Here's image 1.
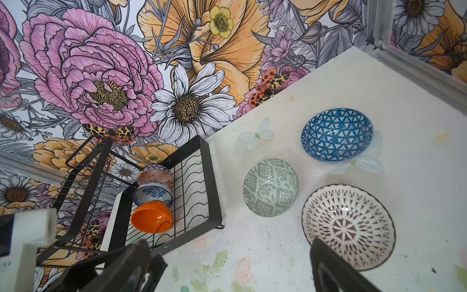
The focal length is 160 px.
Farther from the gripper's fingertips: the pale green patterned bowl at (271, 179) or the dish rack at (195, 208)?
The dish rack.

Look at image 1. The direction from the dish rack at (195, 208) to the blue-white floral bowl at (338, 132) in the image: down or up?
Up.

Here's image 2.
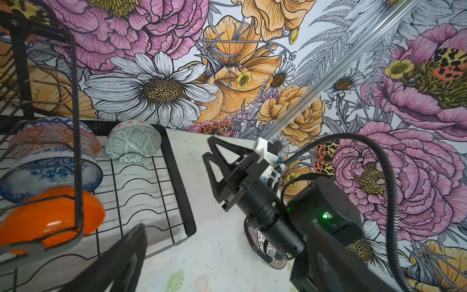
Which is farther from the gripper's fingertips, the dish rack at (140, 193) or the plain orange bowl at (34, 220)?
The dish rack.

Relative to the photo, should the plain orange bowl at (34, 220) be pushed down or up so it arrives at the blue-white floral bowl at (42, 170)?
Up.

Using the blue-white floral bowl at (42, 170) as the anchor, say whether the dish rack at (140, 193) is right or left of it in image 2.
Right.

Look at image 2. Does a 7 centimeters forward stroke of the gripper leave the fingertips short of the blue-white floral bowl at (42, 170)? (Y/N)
Y.

